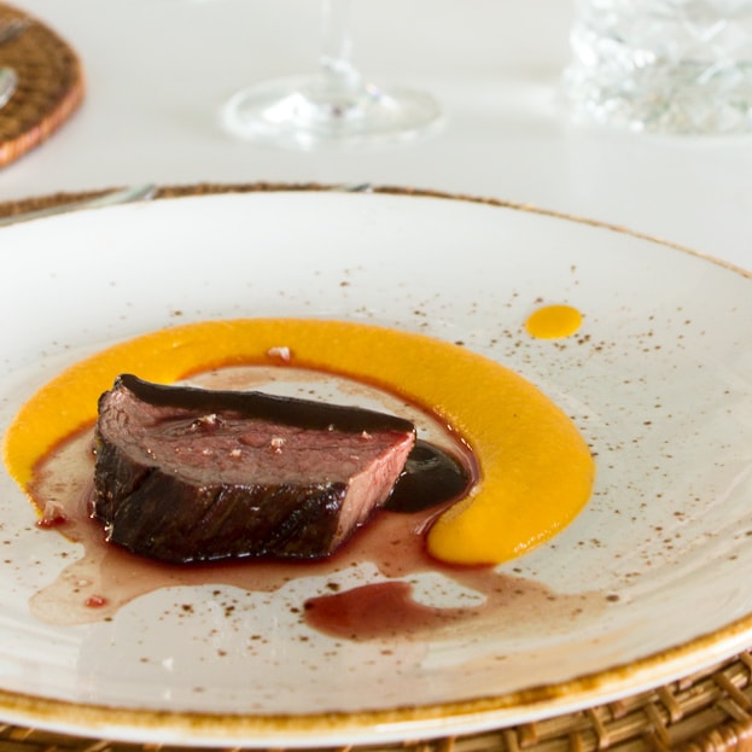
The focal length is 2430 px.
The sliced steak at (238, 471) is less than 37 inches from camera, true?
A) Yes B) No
A
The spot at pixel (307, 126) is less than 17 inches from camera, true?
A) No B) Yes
A
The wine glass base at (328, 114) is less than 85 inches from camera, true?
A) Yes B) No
A
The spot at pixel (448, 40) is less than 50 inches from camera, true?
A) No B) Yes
B
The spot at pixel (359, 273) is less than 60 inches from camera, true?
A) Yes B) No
A
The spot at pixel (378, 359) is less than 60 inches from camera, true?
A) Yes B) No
A
